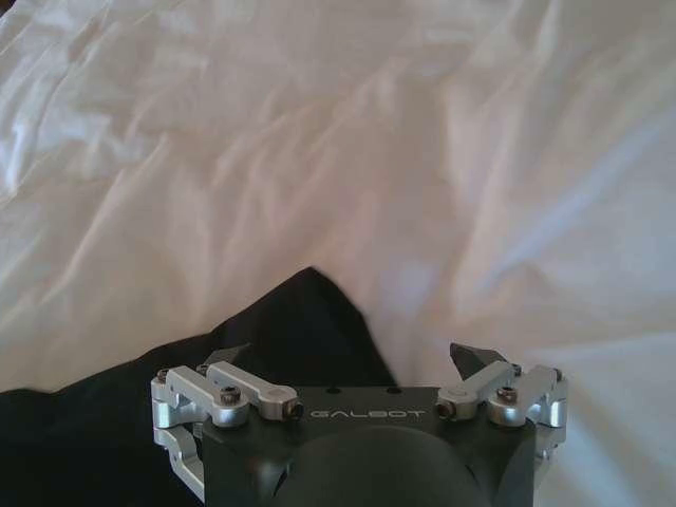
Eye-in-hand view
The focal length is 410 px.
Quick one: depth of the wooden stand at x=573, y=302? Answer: No wooden stand visible.
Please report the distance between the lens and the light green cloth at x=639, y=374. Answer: Light green cloth not found.
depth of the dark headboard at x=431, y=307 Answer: Dark headboard not visible.
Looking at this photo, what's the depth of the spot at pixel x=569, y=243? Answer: 22.9 cm.
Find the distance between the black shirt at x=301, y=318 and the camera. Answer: 23.4 cm.
